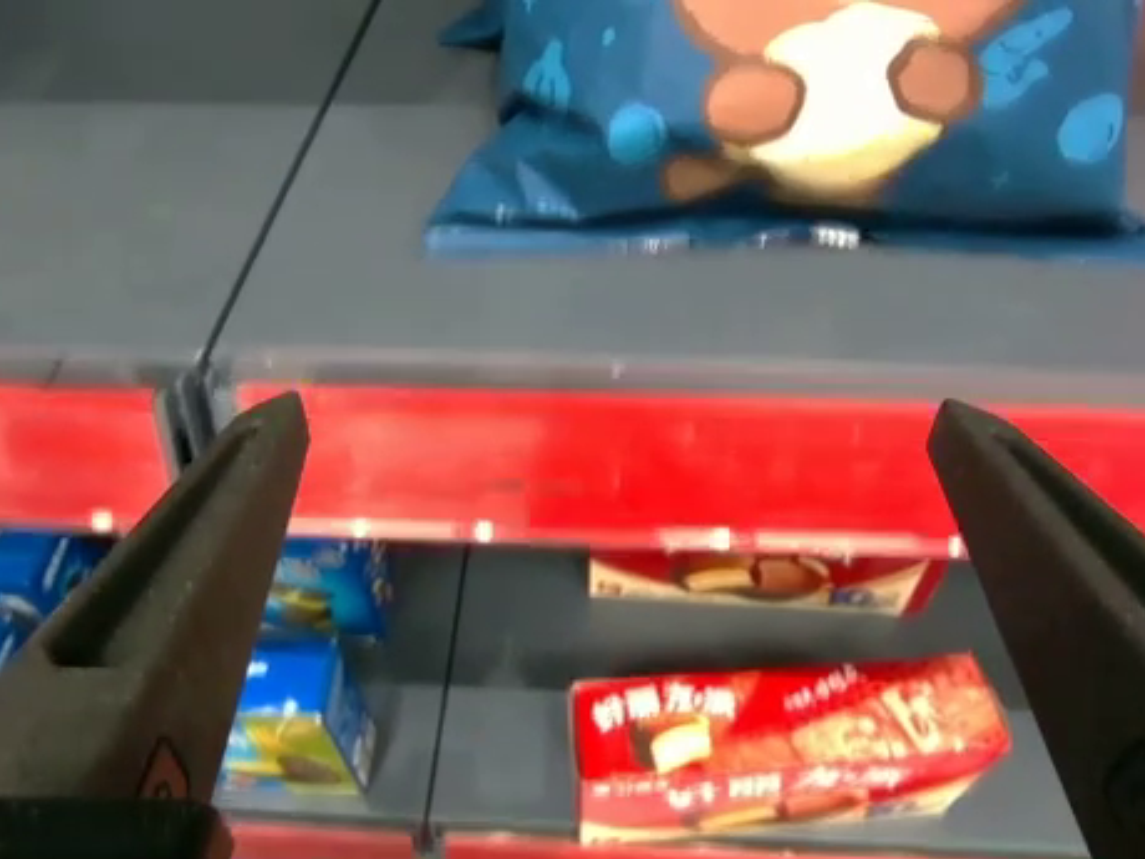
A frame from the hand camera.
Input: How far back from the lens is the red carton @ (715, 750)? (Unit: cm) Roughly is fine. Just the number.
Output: 46
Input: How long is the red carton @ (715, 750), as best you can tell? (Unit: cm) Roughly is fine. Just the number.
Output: 25
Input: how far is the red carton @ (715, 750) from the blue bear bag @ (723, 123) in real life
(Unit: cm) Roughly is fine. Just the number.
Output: 36
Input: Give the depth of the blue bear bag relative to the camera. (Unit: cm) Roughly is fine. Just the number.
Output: 20
